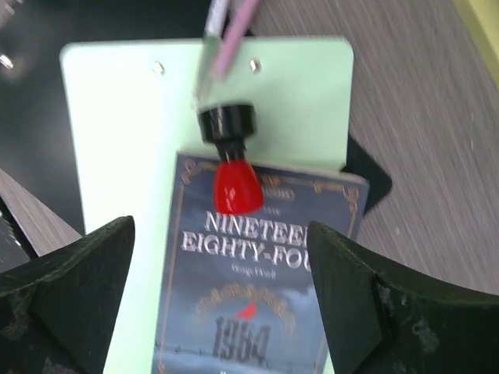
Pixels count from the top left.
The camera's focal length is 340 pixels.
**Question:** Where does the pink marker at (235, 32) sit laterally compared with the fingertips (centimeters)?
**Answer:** 1.0 centimeters right

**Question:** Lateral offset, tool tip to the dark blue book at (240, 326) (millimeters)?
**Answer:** 16 millimeters right

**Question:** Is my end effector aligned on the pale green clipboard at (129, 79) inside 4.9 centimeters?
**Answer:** no

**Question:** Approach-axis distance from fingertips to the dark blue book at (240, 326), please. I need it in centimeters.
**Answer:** about 0.8 centimeters

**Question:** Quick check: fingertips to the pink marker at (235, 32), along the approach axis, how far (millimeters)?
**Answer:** about 152 millimeters

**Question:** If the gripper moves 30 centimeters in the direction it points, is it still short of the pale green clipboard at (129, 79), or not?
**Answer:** no

